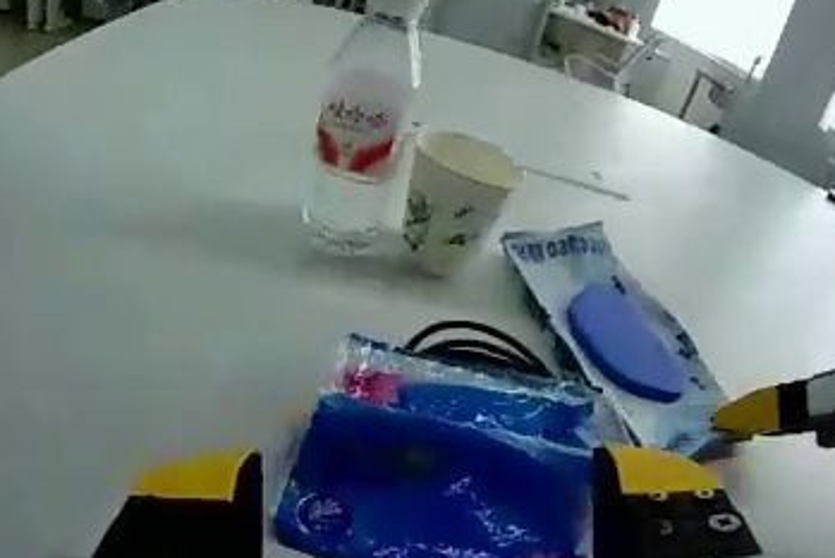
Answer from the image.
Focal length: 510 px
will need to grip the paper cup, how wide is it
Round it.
About 0.06 m
